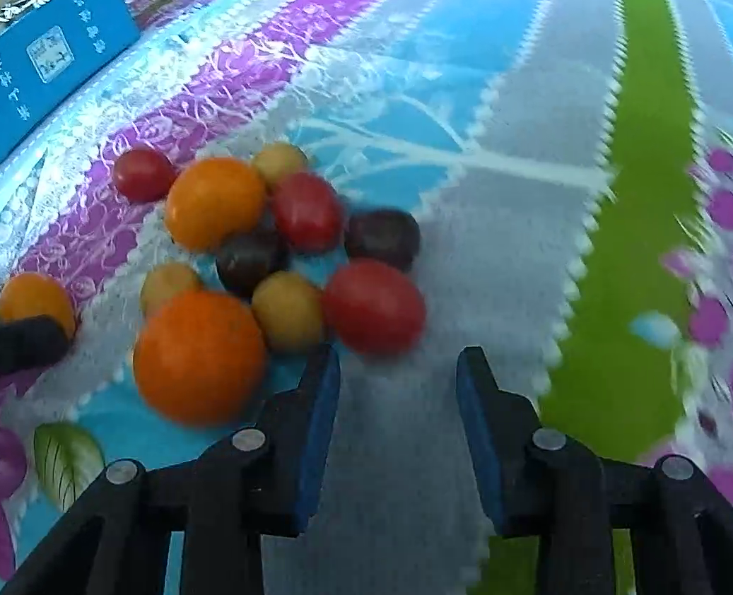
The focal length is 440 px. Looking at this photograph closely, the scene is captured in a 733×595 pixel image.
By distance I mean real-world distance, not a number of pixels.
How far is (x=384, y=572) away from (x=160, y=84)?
289 mm

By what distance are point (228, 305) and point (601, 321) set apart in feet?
0.367

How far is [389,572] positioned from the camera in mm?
97

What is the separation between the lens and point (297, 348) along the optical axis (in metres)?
0.131

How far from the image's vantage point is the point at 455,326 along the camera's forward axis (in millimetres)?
131

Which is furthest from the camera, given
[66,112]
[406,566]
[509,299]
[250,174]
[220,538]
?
[66,112]

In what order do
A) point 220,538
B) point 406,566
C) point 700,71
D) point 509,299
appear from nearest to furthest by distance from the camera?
point 220,538
point 406,566
point 509,299
point 700,71

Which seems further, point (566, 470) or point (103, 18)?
point (103, 18)

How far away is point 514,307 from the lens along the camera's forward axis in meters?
0.130

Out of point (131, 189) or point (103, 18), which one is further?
point (103, 18)

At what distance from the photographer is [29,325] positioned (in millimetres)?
124

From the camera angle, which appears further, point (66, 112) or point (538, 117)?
point (66, 112)

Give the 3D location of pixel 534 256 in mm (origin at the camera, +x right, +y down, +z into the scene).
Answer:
(56, -13, 138)

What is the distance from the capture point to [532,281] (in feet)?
0.438

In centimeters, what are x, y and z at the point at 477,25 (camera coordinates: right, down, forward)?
(6.7, -16.6, 22.4)

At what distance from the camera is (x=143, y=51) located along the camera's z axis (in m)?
0.277

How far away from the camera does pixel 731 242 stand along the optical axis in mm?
122

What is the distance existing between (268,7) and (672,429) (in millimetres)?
360

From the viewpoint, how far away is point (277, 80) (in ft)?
0.720

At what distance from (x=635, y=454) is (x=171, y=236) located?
186mm

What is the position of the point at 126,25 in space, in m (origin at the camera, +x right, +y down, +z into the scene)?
(-0.220, -0.231, 0.285)

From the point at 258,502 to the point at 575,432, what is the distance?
8.4cm
